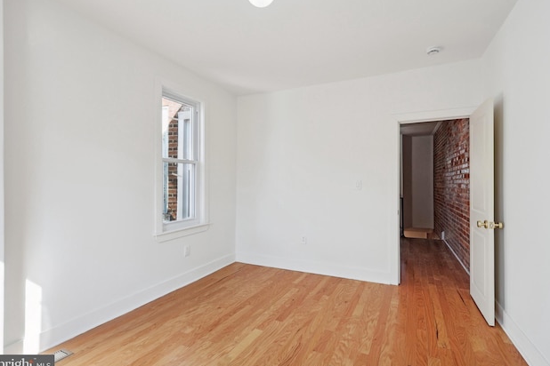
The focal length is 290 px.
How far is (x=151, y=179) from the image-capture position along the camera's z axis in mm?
3022

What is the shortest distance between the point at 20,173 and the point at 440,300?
149 inches

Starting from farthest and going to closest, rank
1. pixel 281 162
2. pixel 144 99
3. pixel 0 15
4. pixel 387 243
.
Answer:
pixel 281 162
pixel 387 243
pixel 144 99
pixel 0 15

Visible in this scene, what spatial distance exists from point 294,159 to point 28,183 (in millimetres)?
2877

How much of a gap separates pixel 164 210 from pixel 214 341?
65.0 inches

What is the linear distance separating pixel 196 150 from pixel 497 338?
356cm

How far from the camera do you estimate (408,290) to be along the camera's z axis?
10.6 feet

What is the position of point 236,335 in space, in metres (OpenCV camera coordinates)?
(-0.31, 1.23, 2.33)

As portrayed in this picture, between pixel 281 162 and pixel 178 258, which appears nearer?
pixel 178 258

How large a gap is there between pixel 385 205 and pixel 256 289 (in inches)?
72.0

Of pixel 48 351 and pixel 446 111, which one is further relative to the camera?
pixel 446 111

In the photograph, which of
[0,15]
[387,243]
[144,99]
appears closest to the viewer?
[0,15]

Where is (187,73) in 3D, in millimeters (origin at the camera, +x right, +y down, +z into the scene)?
(-1039, -1302, 3470)

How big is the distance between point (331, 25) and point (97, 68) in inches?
79.2

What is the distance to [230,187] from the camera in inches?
172

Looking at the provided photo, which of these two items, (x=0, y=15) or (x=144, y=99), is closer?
(x=0, y=15)

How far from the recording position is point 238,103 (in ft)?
14.8

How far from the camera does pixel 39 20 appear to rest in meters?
2.10

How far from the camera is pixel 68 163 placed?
228 cm

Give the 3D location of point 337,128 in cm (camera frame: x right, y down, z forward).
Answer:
(82, -71, 380)

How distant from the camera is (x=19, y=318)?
198cm

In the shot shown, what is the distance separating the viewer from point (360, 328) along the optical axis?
8.00 feet

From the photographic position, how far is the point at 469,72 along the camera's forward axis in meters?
3.13
